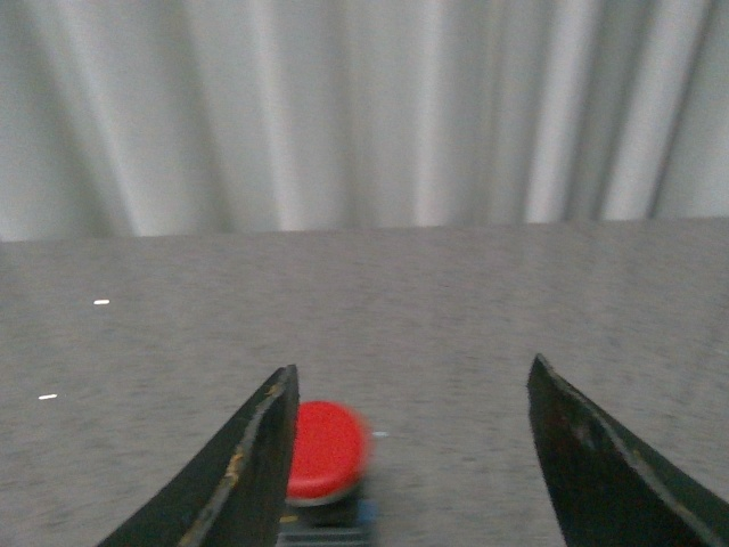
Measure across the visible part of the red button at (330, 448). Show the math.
Actual size: about 3.5 cm
Endpoints: (324, 497), (337, 403)
Size in the image = sqrt((337 - 324)^2 + (497 - 403)^2) = 95 px
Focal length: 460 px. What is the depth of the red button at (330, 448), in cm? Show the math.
Depth = focal length * actual size / size in the image = 460 * 3.5 / 95 = 16.9 cm
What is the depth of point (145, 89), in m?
0.42
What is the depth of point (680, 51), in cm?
39.6
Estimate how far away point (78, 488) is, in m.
0.24
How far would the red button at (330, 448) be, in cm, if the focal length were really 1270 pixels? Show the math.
Depth = focal length * actual size / size in the image = 1270 * 3.5 / 95 = 46.8 cm
